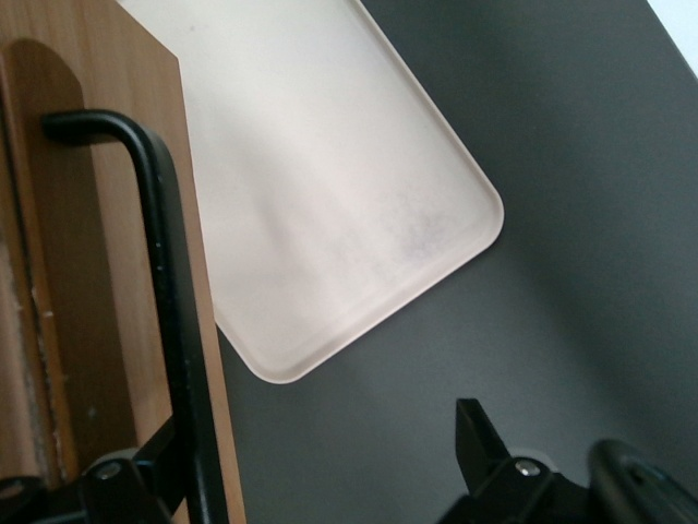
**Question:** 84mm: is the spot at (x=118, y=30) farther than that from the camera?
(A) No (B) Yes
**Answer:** (B)

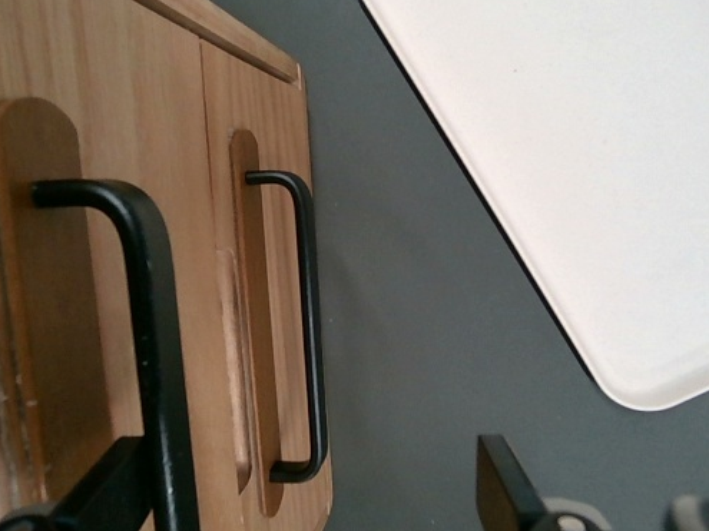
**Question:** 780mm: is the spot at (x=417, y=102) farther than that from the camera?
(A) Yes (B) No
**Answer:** (B)

